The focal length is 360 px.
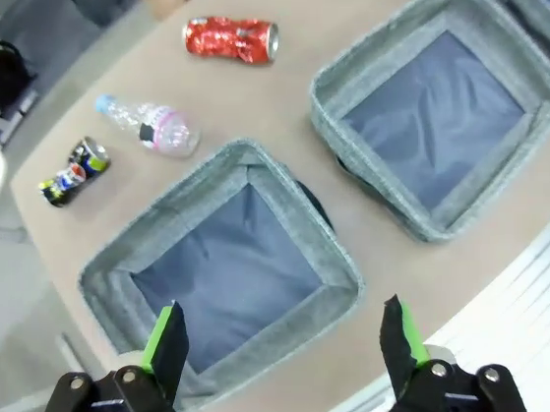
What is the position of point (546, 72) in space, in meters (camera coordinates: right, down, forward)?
(0.345, -0.172, 0.334)

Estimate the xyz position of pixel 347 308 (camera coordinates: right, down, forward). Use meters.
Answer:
(0.074, 0.103, 0.346)

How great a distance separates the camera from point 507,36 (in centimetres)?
36.0

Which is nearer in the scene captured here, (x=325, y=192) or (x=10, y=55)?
(x=325, y=192)

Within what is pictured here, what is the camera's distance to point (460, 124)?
1.330ft

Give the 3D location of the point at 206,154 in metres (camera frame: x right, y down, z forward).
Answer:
(-0.091, -0.068, 0.463)

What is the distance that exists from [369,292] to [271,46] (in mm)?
346

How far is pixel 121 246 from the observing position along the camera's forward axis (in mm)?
407

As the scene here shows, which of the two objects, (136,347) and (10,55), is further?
(10,55)

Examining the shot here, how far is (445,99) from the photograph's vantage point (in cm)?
41.1

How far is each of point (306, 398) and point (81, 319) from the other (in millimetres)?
352

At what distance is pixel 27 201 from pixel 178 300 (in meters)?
0.34

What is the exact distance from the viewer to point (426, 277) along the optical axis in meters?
0.40

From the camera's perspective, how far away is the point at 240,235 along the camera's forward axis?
43.7 centimetres

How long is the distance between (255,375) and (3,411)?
4.481 ft

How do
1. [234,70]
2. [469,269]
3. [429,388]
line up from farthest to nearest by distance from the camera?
[234,70] > [469,269] > [429,388]

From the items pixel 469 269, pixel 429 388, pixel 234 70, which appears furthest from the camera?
pixel 234 70

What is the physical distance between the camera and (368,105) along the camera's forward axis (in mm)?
425

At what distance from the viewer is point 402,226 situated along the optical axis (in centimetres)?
41.0

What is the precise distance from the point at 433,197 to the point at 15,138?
7.240 ft

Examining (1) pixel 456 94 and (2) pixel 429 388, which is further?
(1) pixel 456 94

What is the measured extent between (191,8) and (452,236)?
49.2cm

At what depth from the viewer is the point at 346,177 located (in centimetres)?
42.9
